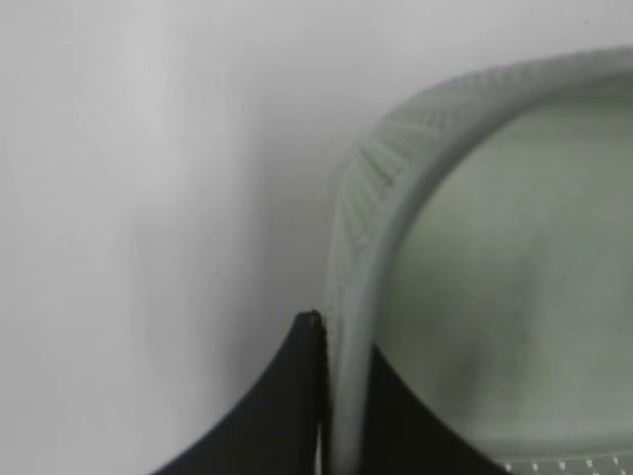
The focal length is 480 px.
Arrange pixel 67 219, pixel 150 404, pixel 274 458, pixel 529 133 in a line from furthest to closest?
pixel 150 404 → pixel 67 219 → pixel 529 133 → pixel 274 458

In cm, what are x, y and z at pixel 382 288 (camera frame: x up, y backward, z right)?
(-2.5, -19.0, 2.5)

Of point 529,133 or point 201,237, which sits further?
point 201,237

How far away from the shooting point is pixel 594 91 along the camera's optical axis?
7.23 inches

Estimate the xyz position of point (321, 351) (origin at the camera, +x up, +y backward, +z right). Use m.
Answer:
(-0.026, -0.100, 0.001)

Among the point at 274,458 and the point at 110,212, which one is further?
the point at 110,212

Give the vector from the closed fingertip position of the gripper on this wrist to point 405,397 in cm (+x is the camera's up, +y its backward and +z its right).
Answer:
(0.4, 3.9, 1.2)

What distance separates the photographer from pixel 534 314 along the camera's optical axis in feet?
0.647

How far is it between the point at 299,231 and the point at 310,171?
0.027 metres

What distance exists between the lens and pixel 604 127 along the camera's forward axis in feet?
0.595

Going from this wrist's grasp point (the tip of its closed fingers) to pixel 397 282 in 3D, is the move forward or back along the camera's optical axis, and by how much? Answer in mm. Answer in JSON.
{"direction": "forward", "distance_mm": 70}

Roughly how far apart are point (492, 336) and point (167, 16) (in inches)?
7.07

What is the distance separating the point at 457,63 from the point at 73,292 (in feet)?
0.620

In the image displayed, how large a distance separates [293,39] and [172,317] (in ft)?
0.427

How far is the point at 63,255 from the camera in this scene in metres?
0.207

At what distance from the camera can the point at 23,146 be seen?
0.639ft

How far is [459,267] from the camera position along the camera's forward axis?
7.52 inches

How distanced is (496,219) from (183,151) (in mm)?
128

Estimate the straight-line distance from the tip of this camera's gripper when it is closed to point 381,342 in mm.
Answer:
77

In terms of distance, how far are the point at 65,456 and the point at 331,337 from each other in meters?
0.198

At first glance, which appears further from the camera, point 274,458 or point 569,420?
point 569,420

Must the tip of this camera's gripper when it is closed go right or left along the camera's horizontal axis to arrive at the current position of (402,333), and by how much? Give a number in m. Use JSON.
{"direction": "right", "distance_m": 0.031}

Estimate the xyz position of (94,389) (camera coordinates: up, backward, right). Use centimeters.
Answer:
(-7.6, -22.4, -10.3)

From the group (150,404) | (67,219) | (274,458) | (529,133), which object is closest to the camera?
(274,458)

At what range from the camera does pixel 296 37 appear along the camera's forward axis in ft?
0.632

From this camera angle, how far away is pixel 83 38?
18.7cm

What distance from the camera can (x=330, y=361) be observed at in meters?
0.100
